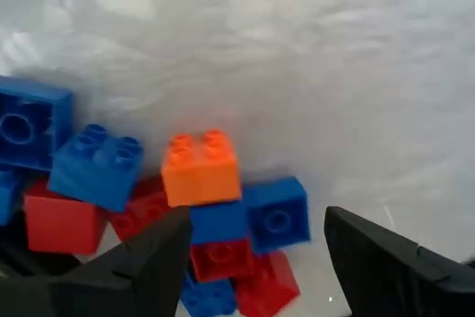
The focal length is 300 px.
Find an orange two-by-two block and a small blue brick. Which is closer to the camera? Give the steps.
Orange two-by-two block: pixel (199, 165), depth ≈ 11.7 cm
Small blue brick: pixel (276, 198), depth ≈ 15.0 cm
Comparison: 11.7 < 15.0
Answer: orange two-by-two block
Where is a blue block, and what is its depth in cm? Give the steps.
Pixel: (20, 109)
Edge pixels: (9, 163), (23, 80)
Span in the image = √((23 − 9)² + (163 − 80)²) = 84 px
Actual span ≈ 3.6 cm
Distance from the camera = focal length × actual span ÷ span in the image = 300 × 3.6 ÷ 84 = 12.9 cm
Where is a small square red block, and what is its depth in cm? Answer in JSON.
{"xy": [65, 220], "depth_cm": 12.8}
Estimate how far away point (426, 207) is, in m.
0.188
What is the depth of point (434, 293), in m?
0.055
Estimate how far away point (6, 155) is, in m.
0.122
